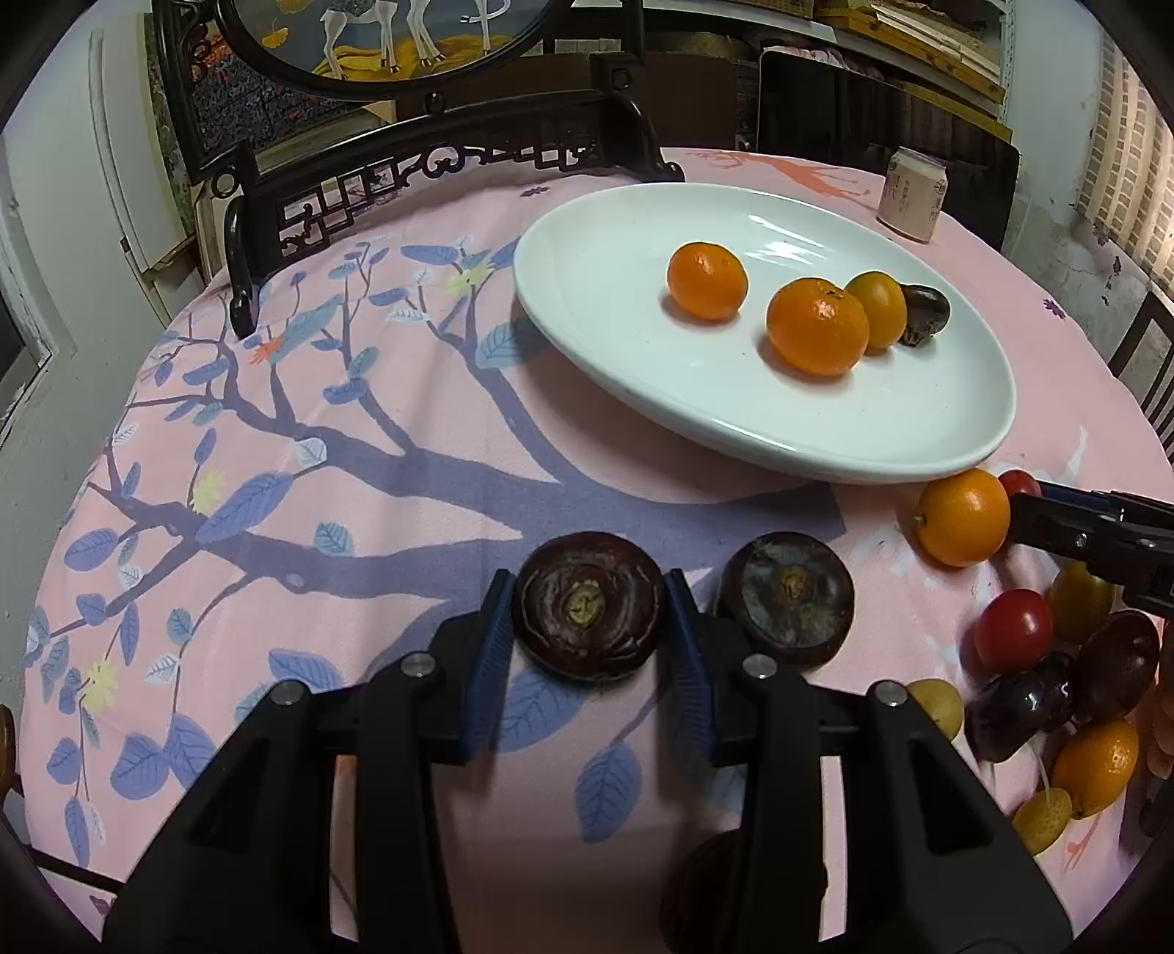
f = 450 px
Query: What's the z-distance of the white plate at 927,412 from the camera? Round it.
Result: About 16 centimeters
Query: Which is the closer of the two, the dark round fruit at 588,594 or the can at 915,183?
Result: The dark round fruit
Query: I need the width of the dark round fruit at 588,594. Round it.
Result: About 4 centimeters
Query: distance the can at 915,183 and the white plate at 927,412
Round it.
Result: About 31 centimeters
